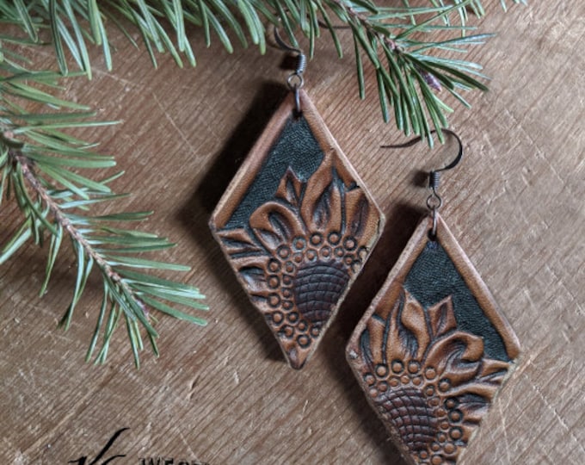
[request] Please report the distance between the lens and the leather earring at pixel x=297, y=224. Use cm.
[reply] approximately 21.5 centimeters
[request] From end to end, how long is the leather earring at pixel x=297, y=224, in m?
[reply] approximately 0.065 meters
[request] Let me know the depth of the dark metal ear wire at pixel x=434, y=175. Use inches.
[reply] approximately 8.5 inches
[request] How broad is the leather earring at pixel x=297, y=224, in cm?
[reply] approximately 3.6 centimeters
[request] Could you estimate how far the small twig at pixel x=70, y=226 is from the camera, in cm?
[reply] approximately 19.0 centimeters
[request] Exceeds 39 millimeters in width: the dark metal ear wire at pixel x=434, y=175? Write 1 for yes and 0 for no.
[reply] 0
